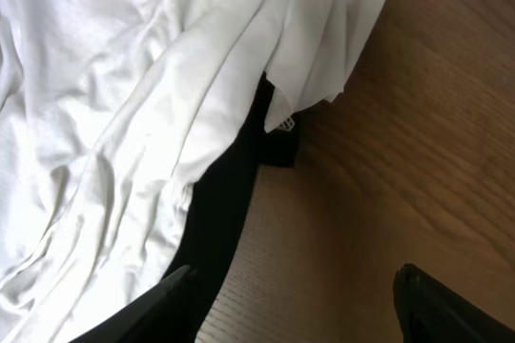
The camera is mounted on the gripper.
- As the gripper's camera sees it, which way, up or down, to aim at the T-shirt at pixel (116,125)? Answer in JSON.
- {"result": "up"}
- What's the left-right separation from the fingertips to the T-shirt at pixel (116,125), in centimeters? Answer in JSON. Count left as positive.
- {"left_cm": 12}
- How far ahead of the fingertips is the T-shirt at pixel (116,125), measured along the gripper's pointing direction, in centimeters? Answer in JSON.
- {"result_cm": 12}
